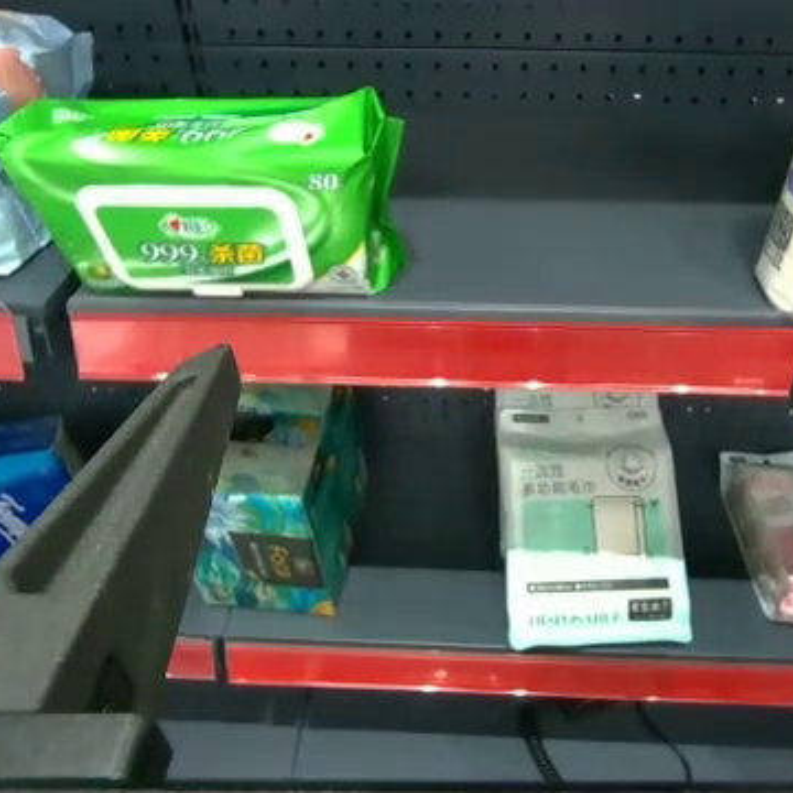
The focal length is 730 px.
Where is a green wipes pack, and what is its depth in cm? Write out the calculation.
Location: (203, 188)
Edges: (27, 202), (388, 189)
Size in the image = √((388 − 27)² + (202 − 189)²) = 361 px
Actual size ≈ 18.4 cm
Distance from the camera = focal length × actual size / size in the image = 730 × 18.4 / 361 = 37.2 cm
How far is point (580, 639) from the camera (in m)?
0.667
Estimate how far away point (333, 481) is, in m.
0.669
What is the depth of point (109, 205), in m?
0.368
